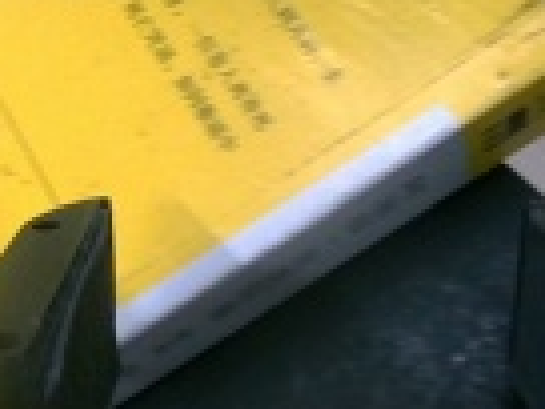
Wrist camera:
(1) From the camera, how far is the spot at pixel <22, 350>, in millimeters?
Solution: 69 millimeters.
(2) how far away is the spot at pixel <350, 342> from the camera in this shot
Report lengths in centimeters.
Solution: 12.2 centimeters.
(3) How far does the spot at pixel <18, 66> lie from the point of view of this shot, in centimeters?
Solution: 14.5 centimeters.
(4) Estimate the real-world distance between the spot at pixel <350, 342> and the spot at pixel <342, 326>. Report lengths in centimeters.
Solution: 0.3 centimeters.
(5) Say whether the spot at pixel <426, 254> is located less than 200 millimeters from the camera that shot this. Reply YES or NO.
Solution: YES.
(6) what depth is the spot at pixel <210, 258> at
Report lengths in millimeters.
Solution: 127 millimeters.
